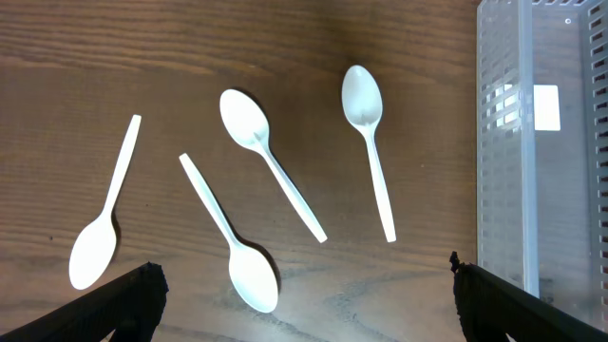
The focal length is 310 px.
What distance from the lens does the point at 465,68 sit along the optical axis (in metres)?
0.307

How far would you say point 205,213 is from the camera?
0.979 feet

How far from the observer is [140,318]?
3.28 inches

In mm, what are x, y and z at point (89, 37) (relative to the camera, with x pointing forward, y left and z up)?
(319, 227, 141)

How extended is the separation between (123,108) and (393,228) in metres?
0.294

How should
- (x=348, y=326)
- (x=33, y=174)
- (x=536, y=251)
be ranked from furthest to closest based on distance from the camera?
(x=33, y=174), (x=348, y=326), (x=536, y=251)

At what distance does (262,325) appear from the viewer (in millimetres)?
287

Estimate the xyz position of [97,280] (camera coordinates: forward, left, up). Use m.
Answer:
(0.293, 0.201, -0.104)

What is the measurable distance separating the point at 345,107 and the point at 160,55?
0.649 ft

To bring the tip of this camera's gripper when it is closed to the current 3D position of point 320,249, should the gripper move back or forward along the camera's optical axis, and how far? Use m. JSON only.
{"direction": "forward", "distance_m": 0.197}

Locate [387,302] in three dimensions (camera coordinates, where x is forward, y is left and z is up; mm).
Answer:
(286, -75, -122)

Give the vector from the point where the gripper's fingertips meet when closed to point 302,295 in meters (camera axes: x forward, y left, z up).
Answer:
(0.194, 0.003, -0.083)

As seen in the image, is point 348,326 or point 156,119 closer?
point 348,326

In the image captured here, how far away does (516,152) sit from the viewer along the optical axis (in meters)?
0.225

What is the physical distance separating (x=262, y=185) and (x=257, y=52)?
0.135 meters

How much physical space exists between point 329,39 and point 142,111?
20.3cm

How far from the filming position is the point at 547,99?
300 mm

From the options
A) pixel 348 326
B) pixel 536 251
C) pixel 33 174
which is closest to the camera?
pixel 536 251

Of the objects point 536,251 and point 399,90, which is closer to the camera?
point 536,251

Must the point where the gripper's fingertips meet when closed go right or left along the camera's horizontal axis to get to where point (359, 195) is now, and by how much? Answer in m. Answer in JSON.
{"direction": "right", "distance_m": 0.051}

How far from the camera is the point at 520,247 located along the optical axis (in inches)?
8.45

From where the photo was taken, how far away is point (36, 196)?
30.3 centimetres

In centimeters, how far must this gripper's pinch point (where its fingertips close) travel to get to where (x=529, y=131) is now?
20.5

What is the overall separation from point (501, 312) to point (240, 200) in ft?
0.825

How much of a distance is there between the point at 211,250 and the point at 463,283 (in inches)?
9.83

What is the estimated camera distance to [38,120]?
1.021 feet
